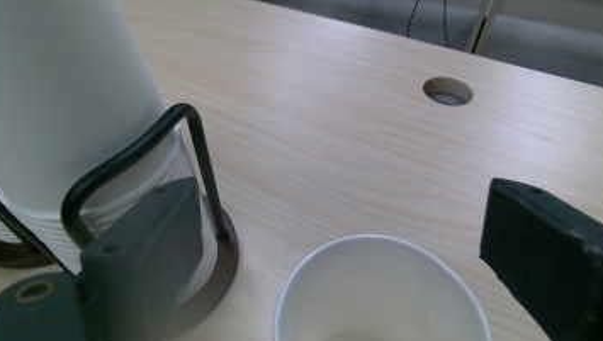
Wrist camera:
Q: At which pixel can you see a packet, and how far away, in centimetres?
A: I don't see the packet anywhere in the frame.
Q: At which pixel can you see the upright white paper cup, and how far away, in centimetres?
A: <383, 311>, 18.7 centimetres
